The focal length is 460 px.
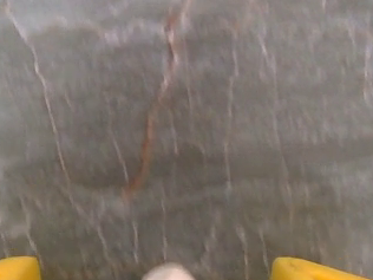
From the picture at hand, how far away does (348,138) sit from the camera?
94 mm

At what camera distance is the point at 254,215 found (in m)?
0.095

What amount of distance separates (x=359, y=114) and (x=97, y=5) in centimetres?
5.6

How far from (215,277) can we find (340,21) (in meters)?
0.057

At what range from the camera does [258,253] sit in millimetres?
97

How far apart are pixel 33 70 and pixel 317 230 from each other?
65 mm

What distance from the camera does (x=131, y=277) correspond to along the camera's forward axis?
0.096 metres

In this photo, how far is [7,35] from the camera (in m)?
0.087

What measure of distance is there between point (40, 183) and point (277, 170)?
4.7 centimetres

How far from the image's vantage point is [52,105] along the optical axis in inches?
3.52

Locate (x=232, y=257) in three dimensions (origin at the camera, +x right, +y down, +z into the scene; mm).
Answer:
(9, 24, 96)

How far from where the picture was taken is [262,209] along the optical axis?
0.312 feet

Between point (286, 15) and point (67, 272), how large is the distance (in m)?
0.067

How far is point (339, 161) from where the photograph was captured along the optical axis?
0.094 metres

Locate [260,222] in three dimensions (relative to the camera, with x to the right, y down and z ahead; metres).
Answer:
(0.015, 0.016, 0.096)

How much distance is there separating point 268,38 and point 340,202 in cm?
3.6

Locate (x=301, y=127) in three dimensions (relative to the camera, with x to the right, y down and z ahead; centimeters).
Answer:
(2.3, -0.3, 9.3)

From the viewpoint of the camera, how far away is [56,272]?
9.5cm
